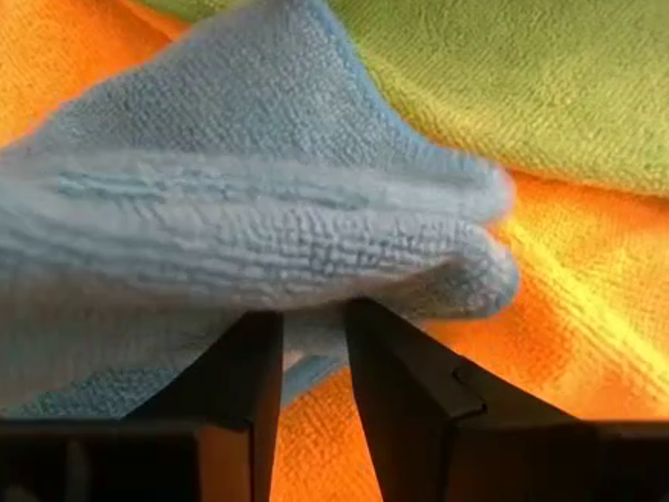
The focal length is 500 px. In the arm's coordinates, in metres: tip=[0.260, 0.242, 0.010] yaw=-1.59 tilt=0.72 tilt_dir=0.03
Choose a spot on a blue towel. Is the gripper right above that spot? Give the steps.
Blue towel: at (302, 302)
Going straight down, the gripper lands at: (321, 314)
Offset right in the picture ~ -0.004 m
Offset up in the picture ~ 0.000 m
Picture right, in the arm's axes = (cos(yaw), sin(yaw)) = (cos(-1.59), sin(-1.59)) = (-0.019, -1.000)
Picture up, in the arm's axes = (-sin(yaw), cos(yaw)) = (1.000, -0.019)
Move = offset right * picture right + offset up * picture up = -0.004 * (-0.019, -1.000) + 0.000 * (1.000, -0.019) = (0.000, 0.004) m
Goal = tip + move = (0.260, 0.242) + (0.000, 0.004) = (0.260, 0.246) m
Length of the move = sqrt(0.000**2 + 0.004**2) = 0.004 m
Lined up (within 0.02 m)? 0.004 < 0.02, so yes
